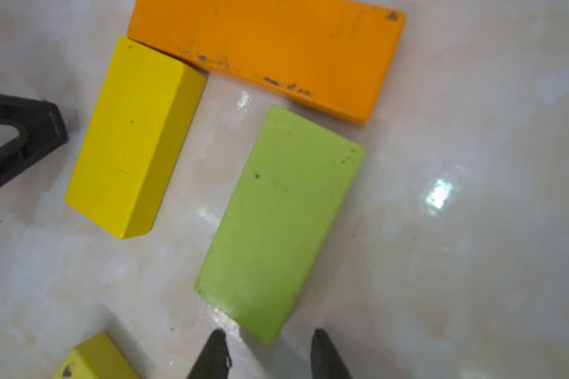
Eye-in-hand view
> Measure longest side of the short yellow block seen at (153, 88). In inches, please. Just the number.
2.4
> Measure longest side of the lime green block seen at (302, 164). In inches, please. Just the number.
2.3
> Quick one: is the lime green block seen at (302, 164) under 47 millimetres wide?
yes
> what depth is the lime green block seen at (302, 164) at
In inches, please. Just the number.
3.4
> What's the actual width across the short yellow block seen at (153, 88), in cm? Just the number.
3.2
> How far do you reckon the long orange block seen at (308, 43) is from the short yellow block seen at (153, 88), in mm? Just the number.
53
